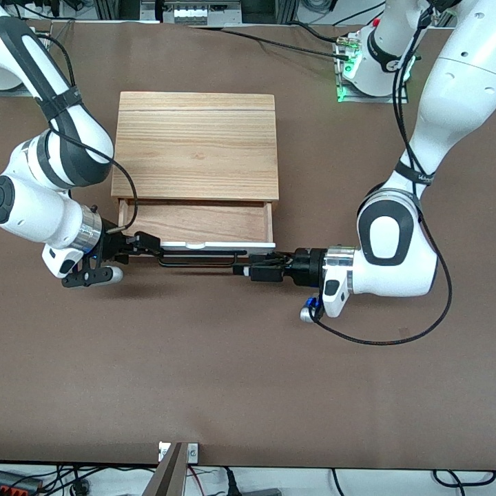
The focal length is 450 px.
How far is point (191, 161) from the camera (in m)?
0.952
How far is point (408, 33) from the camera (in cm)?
106.5
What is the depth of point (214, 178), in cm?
93.8
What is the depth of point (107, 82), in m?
1.279
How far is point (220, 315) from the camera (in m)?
1.065
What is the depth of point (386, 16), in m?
1.063
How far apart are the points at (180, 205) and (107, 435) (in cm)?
52.7
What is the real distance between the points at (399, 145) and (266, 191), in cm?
51.9
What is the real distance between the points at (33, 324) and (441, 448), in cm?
94.9
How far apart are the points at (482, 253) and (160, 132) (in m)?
0.847
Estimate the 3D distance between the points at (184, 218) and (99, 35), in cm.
69.7
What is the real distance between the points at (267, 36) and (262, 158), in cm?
57.6
